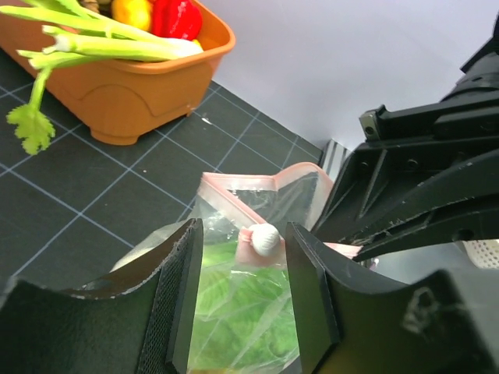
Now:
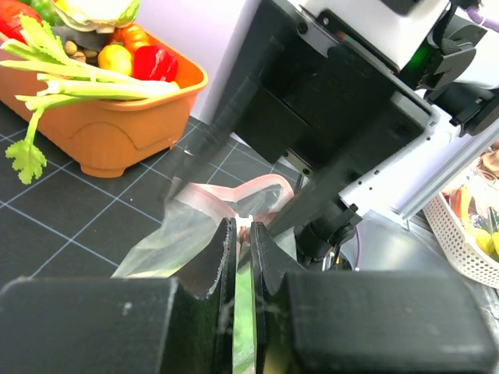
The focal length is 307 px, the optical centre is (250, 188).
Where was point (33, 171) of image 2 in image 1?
[39, 140]
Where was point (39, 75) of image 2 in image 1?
[45, 28]
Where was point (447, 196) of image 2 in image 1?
hidden
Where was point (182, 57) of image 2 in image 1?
[207, 11]
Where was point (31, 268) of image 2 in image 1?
[38, 243]
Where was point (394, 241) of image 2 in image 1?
hidden
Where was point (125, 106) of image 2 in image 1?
[143, 68]
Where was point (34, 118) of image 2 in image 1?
[40, 78]
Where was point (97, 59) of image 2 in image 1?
[110, 7]
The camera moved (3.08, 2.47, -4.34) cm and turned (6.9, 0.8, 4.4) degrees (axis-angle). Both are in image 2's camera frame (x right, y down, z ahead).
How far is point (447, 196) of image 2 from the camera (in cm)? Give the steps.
Match in image 1: hidden, so can't triangulate
Depth: about 78.7 cm
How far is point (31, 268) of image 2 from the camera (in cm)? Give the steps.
Match in image 1: (38, 243)
Lens distortion: small
With the camera's turn undone = (38, 243) rotated by (-6.9, -0.8, -4.4) degrees = (31, 300)
Shift in y = 300 - 268 = 32 px
Pixels from centre = 300 - 188 = 112 px
Depth = (focal length * move down - pixels from centre * move ahead) / shift = (307 * 2.47 - 112 * (-4.34)) / 32 = (758.29 - (-486.08)) / 32 = 1244.37 / 32 = 38.9 cm
